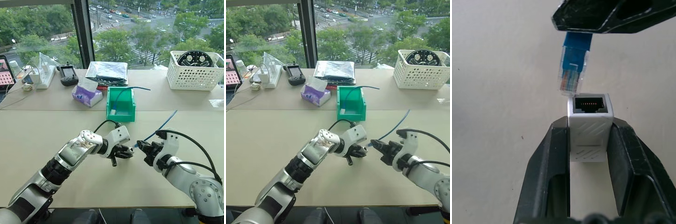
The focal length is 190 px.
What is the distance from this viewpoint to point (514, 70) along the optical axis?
13.1 centimetres

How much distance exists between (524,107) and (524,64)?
34 millimetres

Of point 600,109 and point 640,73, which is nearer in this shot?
point 600,109

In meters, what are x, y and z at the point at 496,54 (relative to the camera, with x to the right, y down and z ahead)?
(-0.049, -0.042, 0.135)

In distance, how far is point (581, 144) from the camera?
0.09m

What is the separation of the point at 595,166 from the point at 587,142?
0.02 metres

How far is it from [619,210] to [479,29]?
153mm

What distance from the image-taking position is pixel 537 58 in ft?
0.45

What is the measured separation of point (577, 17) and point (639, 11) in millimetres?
23

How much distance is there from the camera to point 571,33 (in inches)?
3.04

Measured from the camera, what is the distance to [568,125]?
0.09 metres

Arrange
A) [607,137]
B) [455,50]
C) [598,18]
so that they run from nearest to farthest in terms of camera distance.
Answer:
[598,18] < [607,137] < [455,50]

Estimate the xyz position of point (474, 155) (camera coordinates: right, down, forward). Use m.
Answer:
(-0.051, 0.025, 0.106)

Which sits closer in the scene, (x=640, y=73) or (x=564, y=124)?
(x=564, y=124)

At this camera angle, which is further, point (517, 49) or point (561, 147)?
point (517, 49)

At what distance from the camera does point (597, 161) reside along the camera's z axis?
98 mm

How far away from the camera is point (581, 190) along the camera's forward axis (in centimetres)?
9.5

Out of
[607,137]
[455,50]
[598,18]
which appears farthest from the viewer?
[455,50]

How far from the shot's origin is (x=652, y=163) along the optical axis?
63mm

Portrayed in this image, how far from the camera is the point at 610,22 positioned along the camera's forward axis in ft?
0.22

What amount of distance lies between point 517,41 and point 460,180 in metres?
0.10

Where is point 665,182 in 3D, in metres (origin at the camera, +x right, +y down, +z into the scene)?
(0.034, 0.023, 0.059)
